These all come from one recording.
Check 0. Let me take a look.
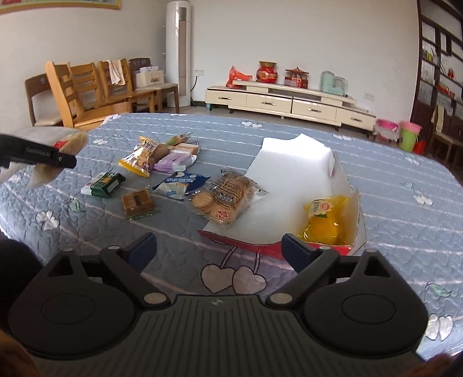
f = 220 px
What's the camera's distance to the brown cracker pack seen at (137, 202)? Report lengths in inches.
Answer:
11.2 inches
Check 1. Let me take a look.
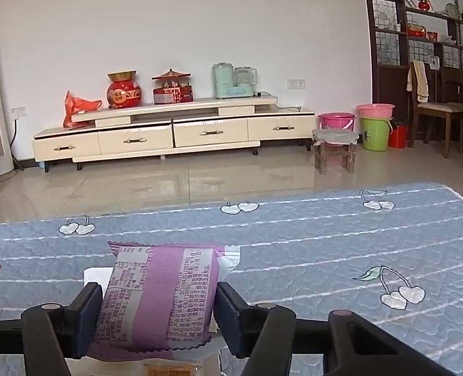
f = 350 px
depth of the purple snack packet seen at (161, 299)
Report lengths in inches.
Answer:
4.7 inches
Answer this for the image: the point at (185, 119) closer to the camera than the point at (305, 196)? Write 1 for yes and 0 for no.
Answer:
0
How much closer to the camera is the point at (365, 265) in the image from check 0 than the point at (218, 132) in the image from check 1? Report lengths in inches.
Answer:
99.1 inches
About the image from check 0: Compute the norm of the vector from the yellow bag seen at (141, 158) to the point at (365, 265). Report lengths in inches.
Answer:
14.6 inches
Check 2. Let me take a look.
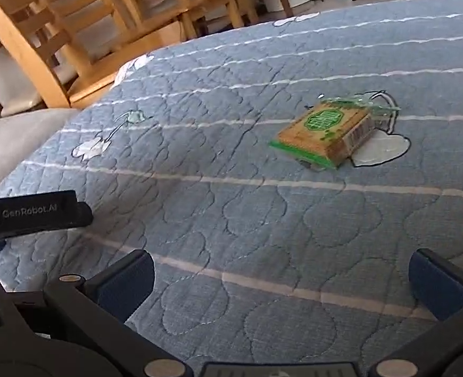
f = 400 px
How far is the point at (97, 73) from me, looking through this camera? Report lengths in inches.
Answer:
43.7 inches
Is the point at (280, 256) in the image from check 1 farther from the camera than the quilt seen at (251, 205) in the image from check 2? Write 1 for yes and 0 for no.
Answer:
1
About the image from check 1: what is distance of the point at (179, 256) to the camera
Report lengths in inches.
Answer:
5.2 inches
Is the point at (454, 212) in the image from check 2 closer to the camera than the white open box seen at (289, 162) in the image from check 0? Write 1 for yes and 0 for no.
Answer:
1
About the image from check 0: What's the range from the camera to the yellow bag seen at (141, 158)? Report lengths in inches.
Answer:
14.4 inches
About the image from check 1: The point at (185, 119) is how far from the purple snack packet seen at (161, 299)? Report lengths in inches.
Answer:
99.2 inches
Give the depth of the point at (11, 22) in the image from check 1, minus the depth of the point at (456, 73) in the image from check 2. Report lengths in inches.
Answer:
82.6 inches
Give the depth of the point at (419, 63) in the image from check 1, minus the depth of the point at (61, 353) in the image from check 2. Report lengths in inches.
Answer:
101.3 inches
